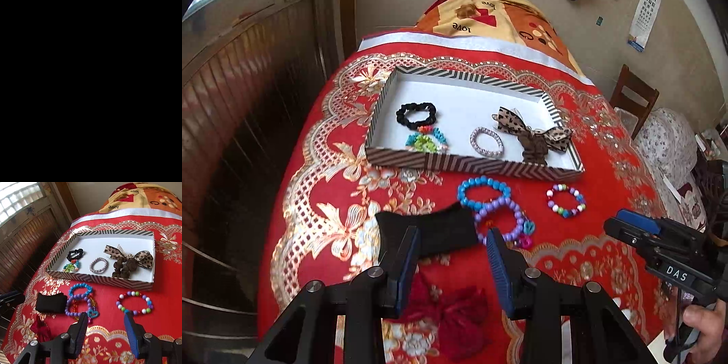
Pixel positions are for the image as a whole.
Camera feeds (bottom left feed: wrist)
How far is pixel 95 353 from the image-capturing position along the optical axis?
0.529 ft

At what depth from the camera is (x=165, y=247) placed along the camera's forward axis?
0.929ft

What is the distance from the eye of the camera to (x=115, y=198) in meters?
0.509

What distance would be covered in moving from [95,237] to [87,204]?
1.733 feet

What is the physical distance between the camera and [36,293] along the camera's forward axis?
1.120 ft

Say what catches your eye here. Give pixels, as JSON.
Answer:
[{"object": "multicolour bracelet", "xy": [148, 299]}, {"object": "folded blanket", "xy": [137, 197]}]

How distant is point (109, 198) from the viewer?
0.568 meters

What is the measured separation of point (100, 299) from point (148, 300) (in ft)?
0.353

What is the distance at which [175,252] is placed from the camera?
257mm

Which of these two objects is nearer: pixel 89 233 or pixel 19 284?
pixel 89 233

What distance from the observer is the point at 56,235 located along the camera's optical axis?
70.7cm

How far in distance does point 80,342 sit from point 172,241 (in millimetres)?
413

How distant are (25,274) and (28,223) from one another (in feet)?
0.957

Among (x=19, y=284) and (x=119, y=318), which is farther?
(x=19, y=284)

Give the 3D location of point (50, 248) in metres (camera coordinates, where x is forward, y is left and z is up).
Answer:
(0.673, 0.274, 0.169)

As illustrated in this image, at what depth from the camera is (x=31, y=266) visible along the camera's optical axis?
21.55 inches

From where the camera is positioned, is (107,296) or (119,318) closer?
(119,318)

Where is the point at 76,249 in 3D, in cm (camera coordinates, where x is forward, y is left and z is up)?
(42.4, 5.8, 9.7)
